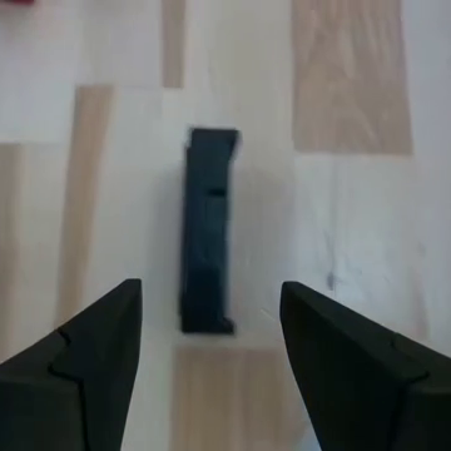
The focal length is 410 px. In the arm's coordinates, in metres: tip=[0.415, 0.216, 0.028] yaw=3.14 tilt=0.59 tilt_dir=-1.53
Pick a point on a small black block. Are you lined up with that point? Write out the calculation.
Small black block: pixel (209, 214)
Spot straight below the gripper: (206, 302)
Offset right in the picture ≈ 0.000 m
Offset up in the picture ≈ 0.027 m
Picture right, in the arm's axes = (cos(yaw), sin(yaw)) = (cos(3.14), sin(3.14)) = (-1.000, 0.002)
Picture up, in the arm's axes = (-sin(yaw), cos(yaw)) = (-0.002, -1.000)
Move = offset right × picture right + offset up × picture up = 0.000 × (-1.000, 0.002) + 0.027 × (-0.002, -1.000) = (0.000, -0.027) m
Target = tip + move = (0.415, 0.216) + (0.000, -0.027) = (0.415, 0.189) m
Length of the move = √(0.000² + (-0.027)²) = 0.027 m
Lined up (within 0.02 m)? 0.027 ≥ 0.02, so no
